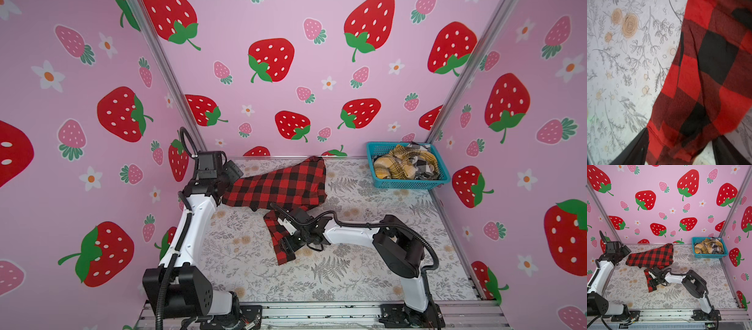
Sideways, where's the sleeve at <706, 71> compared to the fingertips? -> 3.0 centimetres right
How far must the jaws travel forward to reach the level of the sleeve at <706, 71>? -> approx. 3.2 centimetres
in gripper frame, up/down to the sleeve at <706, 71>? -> 5.0 centimetres up
